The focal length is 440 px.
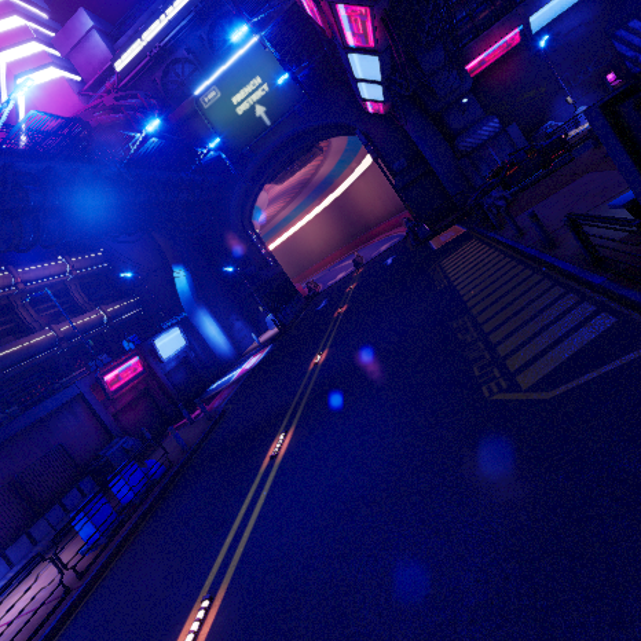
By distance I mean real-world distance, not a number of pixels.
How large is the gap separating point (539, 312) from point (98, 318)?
30451 mm

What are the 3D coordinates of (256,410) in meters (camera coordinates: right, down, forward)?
(-2.37, 3.23, 16.06)

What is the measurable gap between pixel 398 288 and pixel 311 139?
2045 centimetres

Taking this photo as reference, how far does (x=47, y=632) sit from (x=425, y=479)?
8872mm

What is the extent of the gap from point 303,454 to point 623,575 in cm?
681

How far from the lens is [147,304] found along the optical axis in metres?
36.9

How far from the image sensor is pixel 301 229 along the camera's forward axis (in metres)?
70.5

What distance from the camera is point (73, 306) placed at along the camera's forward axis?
3163cm

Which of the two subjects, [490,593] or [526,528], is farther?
[526,528]

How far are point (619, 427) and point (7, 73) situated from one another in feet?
149

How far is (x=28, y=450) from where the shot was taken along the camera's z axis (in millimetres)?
17380

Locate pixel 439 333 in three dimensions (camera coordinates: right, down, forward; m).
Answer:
(3.03, 0.30, 11.61)

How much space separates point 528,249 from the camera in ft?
41.5

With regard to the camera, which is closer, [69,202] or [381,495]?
[381,495]

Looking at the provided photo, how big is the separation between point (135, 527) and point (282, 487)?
5928mm

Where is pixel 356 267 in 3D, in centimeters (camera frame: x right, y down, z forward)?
(313, -481, 3932)

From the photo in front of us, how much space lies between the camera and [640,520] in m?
4.22

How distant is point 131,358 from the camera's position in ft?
79.8

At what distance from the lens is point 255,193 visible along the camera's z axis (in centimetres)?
3889

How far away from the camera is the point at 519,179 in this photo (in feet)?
74.3

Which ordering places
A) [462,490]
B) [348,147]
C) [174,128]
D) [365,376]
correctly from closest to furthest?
[462,490]
[365,376]
[174,128]
[348,147]

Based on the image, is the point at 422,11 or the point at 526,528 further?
the point at 422,11

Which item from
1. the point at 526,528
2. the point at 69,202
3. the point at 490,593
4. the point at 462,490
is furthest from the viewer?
the point at 69,202
